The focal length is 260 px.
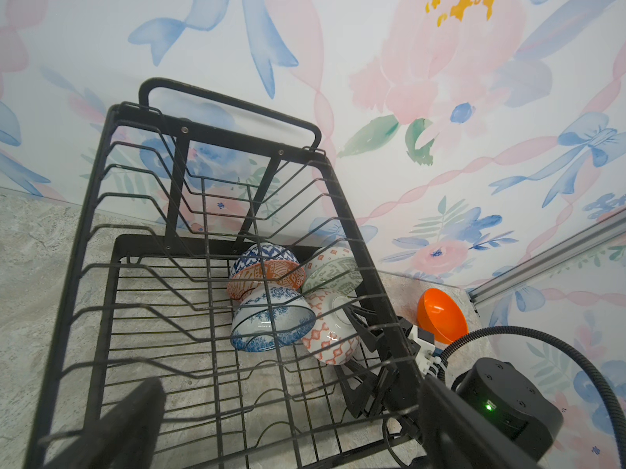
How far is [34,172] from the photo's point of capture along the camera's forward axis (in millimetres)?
343

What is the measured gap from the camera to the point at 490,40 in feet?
1.048

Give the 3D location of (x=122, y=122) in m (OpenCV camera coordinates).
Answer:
(-0.151, -0.083, 0.197)

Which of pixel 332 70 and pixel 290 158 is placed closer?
pixel 290 158

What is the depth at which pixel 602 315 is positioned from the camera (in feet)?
1.940

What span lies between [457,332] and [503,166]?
1.037 ft

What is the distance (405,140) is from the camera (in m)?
0.400

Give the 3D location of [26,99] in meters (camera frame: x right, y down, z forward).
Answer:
(-0.332, -0.146, 0.279)

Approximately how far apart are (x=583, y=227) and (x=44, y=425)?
875mm

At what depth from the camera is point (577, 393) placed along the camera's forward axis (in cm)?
59.2

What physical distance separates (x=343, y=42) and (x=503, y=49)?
0.621 ft

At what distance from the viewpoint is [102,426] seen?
0.209 feet

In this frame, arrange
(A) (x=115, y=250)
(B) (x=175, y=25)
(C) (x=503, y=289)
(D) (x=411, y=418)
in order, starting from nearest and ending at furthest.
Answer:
(B) (x=175, y=25) → (D) (x=411, y=418) → (A) (x=115, y=250) → (C) (x=503, y=289)

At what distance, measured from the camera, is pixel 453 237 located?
0.598 metres

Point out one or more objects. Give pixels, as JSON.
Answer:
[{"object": "dark-blue geometric bowl", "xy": [268, 255]}, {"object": "blue floral bowl", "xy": [272, 321]}]

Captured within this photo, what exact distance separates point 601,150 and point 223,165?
0.598m

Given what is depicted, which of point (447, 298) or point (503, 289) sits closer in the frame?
point (447, 298)

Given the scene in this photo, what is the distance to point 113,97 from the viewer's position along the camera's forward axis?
0.961ft
